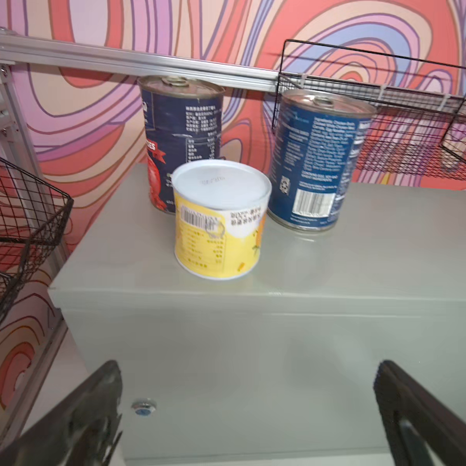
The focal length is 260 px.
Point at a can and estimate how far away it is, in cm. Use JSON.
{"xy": [183, 102], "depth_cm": 20.9}
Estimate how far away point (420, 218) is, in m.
0.322
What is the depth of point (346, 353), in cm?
25.4
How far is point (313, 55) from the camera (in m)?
0.467
